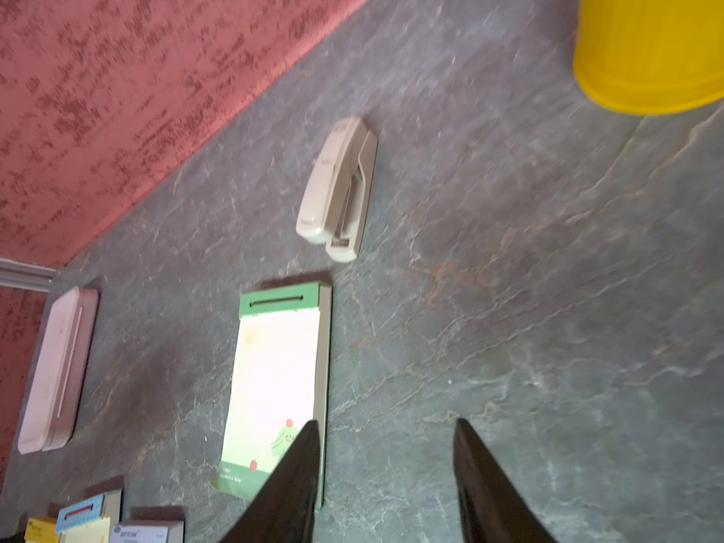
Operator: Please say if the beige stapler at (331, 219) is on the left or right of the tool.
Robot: left
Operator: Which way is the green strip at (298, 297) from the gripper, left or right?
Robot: left
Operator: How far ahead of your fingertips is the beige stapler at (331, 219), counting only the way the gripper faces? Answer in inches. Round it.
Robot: 6
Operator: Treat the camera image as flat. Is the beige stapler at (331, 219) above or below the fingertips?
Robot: Above
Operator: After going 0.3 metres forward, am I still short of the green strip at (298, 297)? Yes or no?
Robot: No
